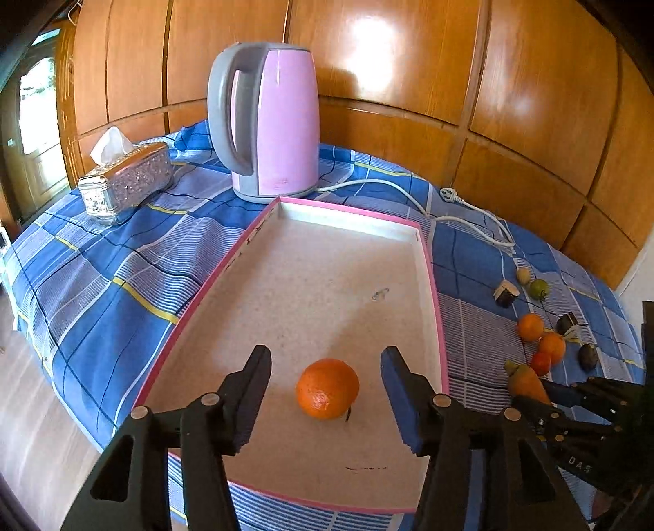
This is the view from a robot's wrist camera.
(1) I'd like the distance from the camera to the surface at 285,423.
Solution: roughly 0.143 m
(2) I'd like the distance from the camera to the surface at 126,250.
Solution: roughly 0.245 m
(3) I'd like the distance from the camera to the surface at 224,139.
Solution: roughly 0.239 m
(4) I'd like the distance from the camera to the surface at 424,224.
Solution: roughly 0.333 m
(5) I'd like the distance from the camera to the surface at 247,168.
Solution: roughly 0.301 m
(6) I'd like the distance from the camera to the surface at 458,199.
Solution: roughly 0.451 m
